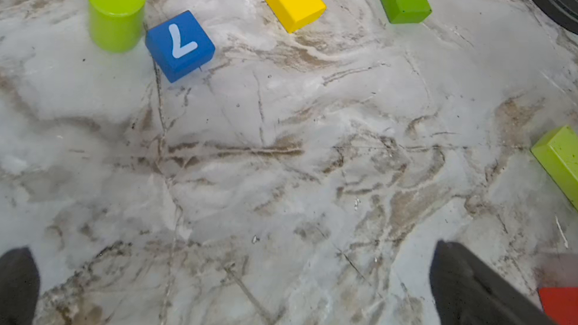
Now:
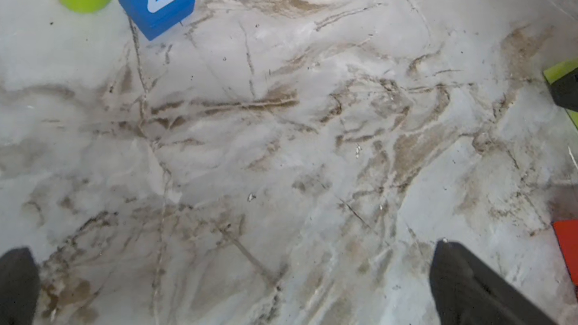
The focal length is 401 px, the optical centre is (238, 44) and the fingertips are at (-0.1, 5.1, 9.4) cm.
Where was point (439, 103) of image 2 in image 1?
[434, 163]
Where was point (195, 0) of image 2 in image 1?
[215, 49]
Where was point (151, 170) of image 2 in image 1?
[165, 205]
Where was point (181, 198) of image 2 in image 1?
[190, 235]
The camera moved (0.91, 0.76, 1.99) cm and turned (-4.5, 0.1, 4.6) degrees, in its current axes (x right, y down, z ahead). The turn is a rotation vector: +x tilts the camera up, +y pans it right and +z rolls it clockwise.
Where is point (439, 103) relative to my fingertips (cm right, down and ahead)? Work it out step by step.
Match in image 1: (434, 163)
Lens distortion: small, but non-square pixels can throw off triangulation
Depth by eye ≈ 24.2 cm
Right of the camera ≈ 12.2 cm
Down from the camera ≈ 3.3 cm
From the fingertips = (right, down, depth) − fingertips = (12.2, 3.3, 24.2) − (-0.1, 5.1, 9.4) = (12.3, -1.8, 14.8) cm
Between the fingers? no
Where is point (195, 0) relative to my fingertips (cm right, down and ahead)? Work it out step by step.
Match in image 1: (215, 49)
Lens distortion: small, but non-square pixels can throw off triangulation
Depth by eye ≈ 22.0 cm
Right of the camera ≈ -2.4 cm
Down from the camera ≈ -2.2 cm
From the fingertips = (right, down, depth) − fingertips = (-2.4, -2.2, 22.0) − (-0.1, 5.1, 9.4) = (-2.3, -7.3, 12.6) cm
Between the fingers? no
